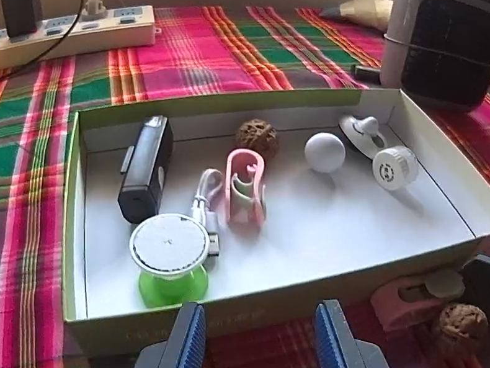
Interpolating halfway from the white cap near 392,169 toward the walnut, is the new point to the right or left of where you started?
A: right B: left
B

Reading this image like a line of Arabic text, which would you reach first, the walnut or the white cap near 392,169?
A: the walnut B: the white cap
B

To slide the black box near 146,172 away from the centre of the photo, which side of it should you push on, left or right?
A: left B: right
B

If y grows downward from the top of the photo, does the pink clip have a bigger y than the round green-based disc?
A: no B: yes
A

